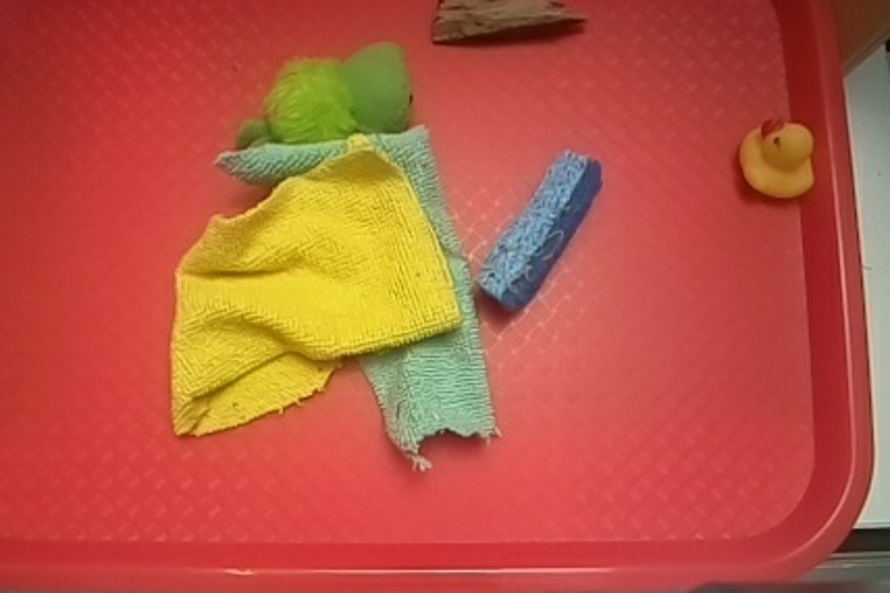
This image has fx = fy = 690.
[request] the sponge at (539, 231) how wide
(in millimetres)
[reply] Approx. 23 mm.
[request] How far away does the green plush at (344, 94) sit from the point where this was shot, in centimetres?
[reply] Approx. 27.5 cm.
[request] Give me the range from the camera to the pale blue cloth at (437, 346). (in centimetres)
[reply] Approx. 27.5 cm.
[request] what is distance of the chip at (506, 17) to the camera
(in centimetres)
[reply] Approx. 28.8 cm.
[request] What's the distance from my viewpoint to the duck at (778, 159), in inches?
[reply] Approx. 10.8 in.
